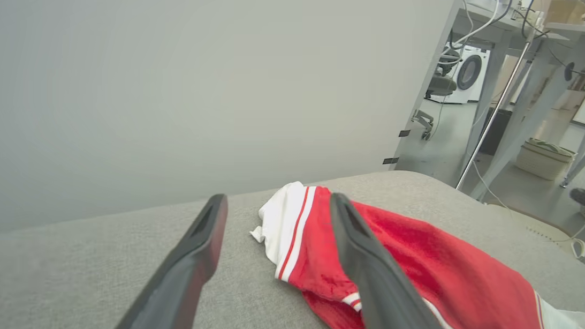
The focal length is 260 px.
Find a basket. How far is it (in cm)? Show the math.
Pixel: (544, 157)
Opposite edges: (538, 177), (550, 143)
Size in the image = √((550 - 538)² + (177 - 143)²) = 36 px
True size ≈ 29.1 cm
Depth = focal length × true size / size in the image = 260 × 29.1 / 36 = 210.2 cm
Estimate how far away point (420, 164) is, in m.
1.85
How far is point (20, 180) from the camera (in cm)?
47.8
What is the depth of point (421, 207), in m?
0.47
